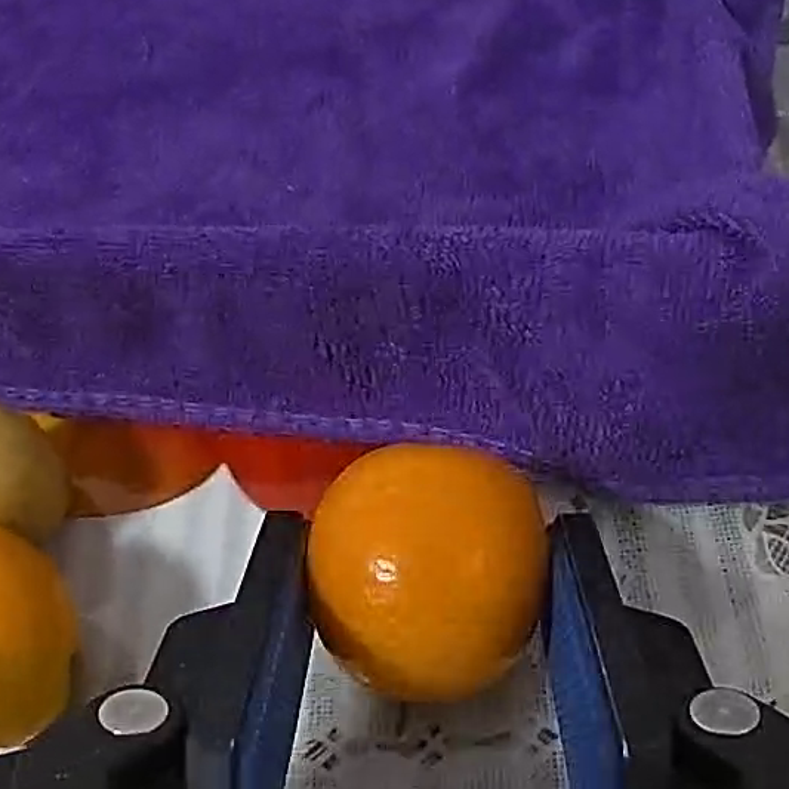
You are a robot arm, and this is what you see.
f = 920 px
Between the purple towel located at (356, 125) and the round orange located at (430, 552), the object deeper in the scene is the purple towel.
